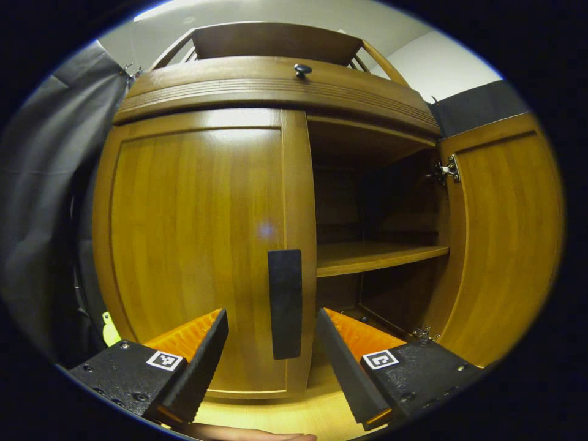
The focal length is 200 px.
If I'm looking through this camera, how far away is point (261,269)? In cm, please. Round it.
I'd estimate 18 cm.
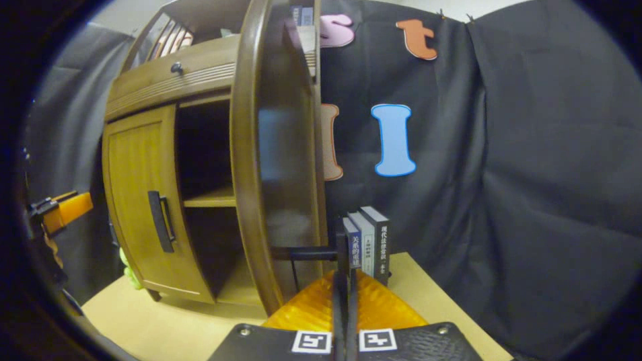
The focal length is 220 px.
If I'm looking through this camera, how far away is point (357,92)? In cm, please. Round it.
I'd estimate 74 cm.
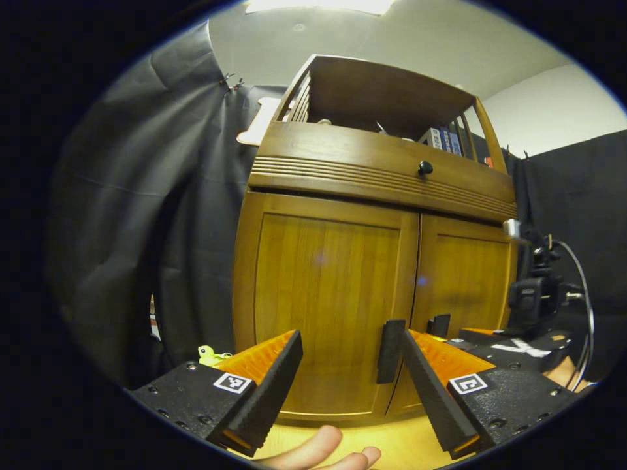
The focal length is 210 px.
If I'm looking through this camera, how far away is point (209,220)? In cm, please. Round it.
I'd estimate 67 cm.
